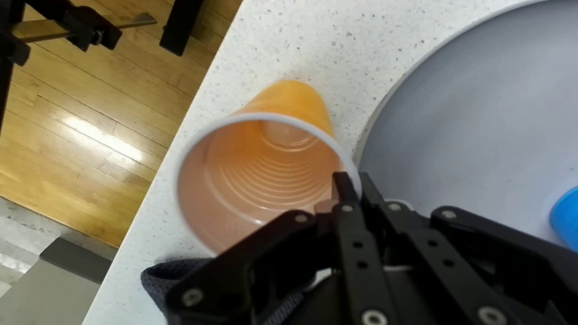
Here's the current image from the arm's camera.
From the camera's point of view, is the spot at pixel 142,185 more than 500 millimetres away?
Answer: yes
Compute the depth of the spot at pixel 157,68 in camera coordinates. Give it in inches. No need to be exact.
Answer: roughly 44 inches
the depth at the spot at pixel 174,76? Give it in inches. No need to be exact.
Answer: roughly 45 inches
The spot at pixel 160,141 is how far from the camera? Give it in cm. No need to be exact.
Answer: roughly 125 centimetres
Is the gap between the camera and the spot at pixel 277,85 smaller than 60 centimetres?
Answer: yes
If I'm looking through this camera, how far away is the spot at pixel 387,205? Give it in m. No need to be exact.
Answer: roughly 0.13 metres
